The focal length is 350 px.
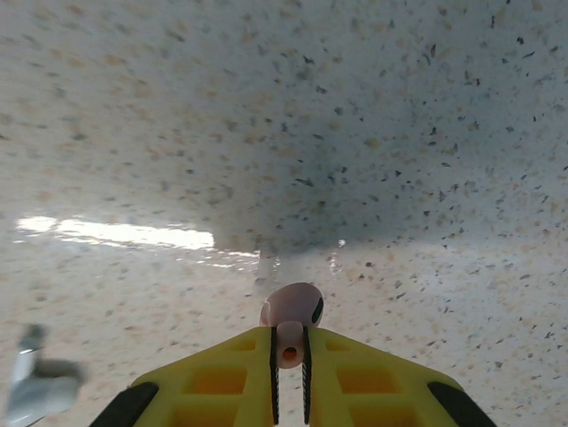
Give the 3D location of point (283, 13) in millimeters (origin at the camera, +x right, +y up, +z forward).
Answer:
(0, 51, 88)

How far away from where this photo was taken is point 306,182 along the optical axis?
0.107 meters

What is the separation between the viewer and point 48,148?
0.097 meters

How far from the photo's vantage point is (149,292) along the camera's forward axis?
11.8 cm

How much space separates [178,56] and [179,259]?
0.061 metres

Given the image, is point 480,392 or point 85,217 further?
point 480,392

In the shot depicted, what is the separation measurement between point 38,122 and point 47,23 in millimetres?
25

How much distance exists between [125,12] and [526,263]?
14.8cm

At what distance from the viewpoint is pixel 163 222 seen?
0.108m

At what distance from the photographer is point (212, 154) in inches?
3.98

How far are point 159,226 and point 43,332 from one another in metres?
0.061

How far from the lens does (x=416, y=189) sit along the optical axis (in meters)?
0.110

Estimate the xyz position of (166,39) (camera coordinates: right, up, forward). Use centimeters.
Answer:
(-3.0, 4.4, 8.9)

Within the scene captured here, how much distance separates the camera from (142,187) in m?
0.104

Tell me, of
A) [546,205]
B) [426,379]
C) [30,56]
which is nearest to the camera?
[426,379]

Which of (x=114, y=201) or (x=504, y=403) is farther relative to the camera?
(x=504, y=403)

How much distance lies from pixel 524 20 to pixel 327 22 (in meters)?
0.053

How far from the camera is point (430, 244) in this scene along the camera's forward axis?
0.118 meters

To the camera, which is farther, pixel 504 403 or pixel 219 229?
pixel 504 403

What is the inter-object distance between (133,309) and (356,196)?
84mm

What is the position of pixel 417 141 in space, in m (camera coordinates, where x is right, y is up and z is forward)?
(0.040, 0.021, 0.104)

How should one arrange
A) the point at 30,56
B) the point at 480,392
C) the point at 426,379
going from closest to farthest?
the point at 426,379 → the point at 30,56 → the point at 480,392

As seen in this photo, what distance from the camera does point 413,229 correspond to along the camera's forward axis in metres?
0.116
